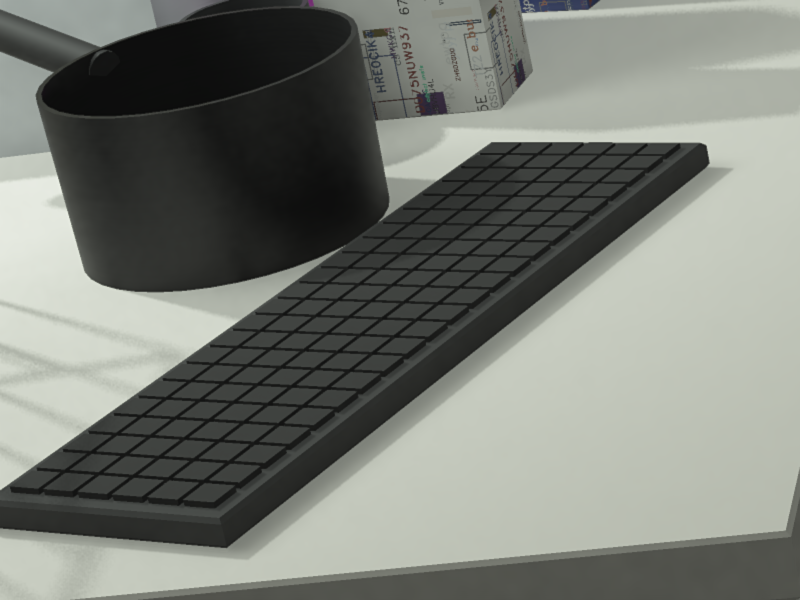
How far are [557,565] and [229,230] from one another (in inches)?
16.43

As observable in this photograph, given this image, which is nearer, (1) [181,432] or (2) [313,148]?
(1) [181,432]

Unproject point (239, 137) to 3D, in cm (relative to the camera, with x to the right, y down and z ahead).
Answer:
(-7.9, -8.0, 169.4)

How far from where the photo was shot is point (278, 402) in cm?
150.8

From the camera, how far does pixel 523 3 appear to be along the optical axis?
81.52 inches

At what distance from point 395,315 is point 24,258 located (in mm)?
317

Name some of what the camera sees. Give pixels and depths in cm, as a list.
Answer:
- pot [213, 159]: 169.6 cm

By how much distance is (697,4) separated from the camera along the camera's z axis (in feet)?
6.612

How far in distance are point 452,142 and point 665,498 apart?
0.525 metres

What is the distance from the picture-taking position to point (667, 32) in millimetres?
1974

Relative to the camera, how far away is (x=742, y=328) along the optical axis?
152.5 centimetres

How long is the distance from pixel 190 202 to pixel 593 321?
0.795 feet

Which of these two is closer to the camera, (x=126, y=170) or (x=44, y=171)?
(x=126, y=170)

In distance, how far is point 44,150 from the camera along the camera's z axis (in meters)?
2.004

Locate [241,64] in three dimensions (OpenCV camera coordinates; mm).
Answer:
(-86, -127, 1849)

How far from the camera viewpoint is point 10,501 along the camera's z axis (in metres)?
1.473

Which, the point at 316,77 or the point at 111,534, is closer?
the point at 111,534

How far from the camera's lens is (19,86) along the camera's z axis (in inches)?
78.40
